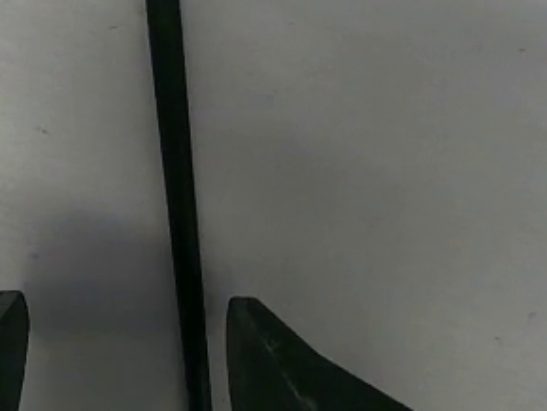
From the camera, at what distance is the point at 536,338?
0.17 m

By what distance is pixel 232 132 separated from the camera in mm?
146

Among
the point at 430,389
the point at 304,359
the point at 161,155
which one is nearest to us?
the point at 304,359

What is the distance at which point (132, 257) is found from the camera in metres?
0.15

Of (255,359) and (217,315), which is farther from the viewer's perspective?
(217,315)

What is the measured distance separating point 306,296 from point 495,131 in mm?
50

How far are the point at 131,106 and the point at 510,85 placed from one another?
0.241ft

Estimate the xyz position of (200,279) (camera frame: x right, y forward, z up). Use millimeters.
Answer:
(-15, 152, -15)

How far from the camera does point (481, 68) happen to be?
15.0 centimetres

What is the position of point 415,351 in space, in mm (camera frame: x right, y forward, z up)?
(30, 166, -32)

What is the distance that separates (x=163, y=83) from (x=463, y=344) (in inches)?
3.38

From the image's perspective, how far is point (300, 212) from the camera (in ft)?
0.50

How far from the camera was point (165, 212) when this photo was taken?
14.8 centimetres

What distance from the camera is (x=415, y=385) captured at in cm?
16.8

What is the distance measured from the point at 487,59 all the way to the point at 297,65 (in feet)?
0.12

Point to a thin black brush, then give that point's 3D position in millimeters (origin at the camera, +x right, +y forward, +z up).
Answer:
(170, 140), at (-20, 142, 13)

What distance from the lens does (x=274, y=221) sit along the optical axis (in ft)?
0.50

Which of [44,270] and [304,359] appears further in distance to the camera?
[44,270]
